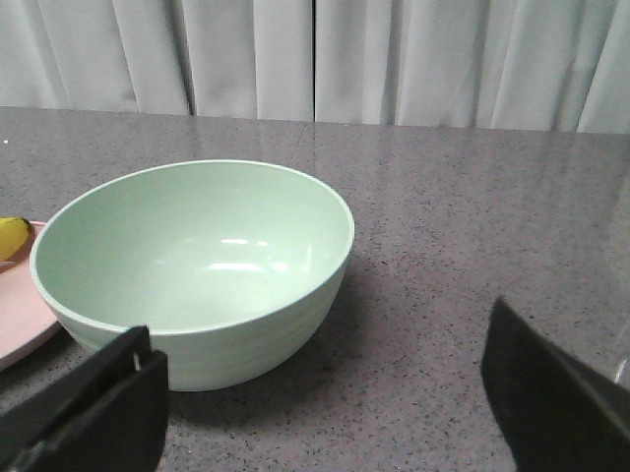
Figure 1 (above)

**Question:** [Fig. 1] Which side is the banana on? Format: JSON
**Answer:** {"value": "left"}

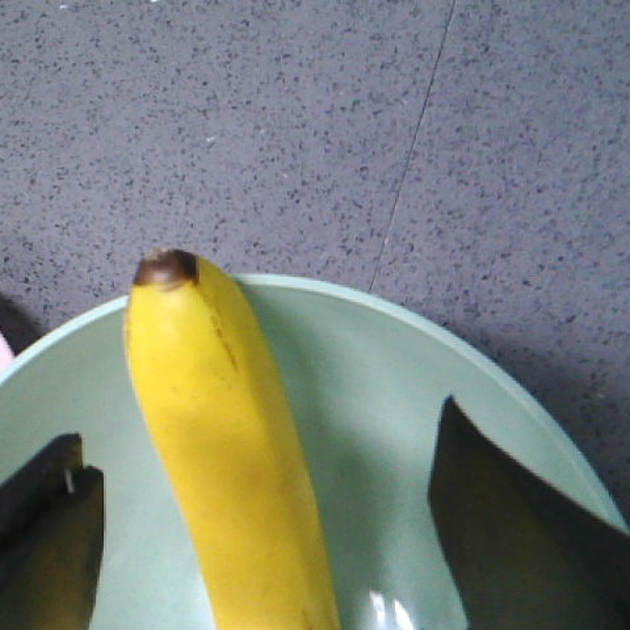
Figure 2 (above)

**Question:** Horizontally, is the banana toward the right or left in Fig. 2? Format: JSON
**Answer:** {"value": "left"}

